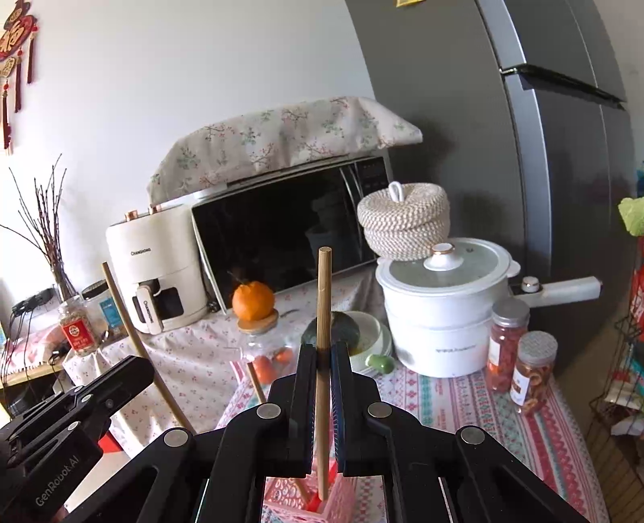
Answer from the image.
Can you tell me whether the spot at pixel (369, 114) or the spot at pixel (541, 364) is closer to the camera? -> Going with the spot at pixel (541, 364).
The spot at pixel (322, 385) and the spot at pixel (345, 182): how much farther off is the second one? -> Close to 21.5 inches.
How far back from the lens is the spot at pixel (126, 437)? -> Around 25.0 inches.
